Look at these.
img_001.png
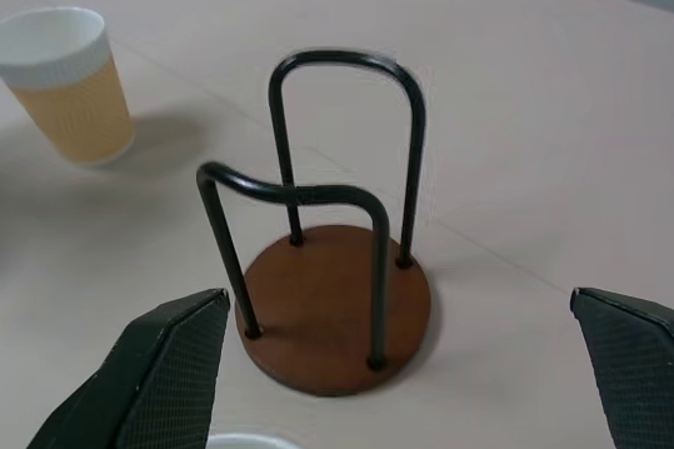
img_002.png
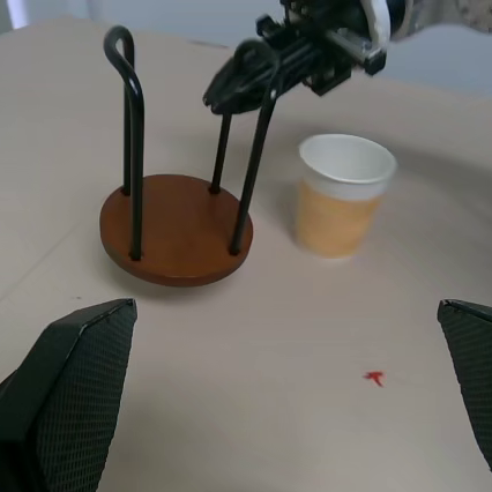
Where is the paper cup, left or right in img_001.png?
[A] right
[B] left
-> [B]
